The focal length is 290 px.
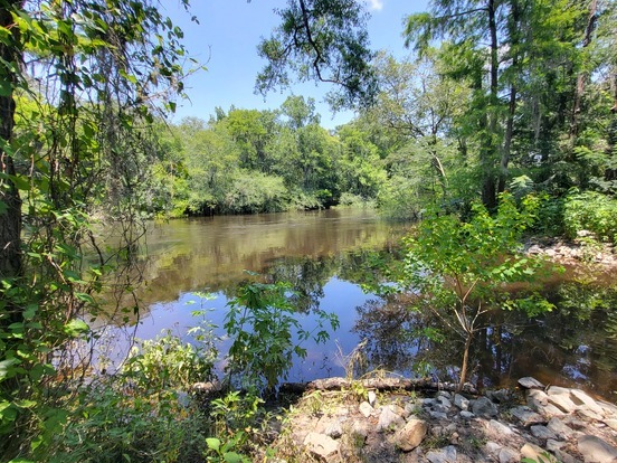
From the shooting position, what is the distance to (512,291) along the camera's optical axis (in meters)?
6.05

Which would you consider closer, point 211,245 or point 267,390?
point 267,390

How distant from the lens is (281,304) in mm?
3119

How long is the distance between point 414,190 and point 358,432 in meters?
14.1

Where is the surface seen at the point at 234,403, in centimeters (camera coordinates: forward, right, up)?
(256, -63, -146)

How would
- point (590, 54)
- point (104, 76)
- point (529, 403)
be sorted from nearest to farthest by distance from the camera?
point (104, 76)
point (529, 403)
point (590, 54)

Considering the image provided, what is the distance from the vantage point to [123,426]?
2.03 m

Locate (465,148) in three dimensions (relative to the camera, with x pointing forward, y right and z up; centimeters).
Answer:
(1373, 751, 399)

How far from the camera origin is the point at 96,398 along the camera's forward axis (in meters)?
2.09

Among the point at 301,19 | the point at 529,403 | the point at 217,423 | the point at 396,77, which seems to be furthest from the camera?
the point at 396,77

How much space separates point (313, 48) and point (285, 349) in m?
4.87

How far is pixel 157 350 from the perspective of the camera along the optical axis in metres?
3.46

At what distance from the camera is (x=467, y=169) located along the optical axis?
1146cm

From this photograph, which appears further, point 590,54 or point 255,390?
point 590,54

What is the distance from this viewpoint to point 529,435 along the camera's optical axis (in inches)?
92.8

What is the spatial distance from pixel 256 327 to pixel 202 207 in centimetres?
2571

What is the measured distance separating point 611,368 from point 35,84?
602 cm

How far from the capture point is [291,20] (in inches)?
181

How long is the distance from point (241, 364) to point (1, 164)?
105 inches

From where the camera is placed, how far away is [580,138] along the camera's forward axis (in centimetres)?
994

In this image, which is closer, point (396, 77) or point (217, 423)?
point (217, 423)

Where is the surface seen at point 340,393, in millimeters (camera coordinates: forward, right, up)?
(3120, 338, -1694)

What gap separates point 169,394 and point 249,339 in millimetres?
849
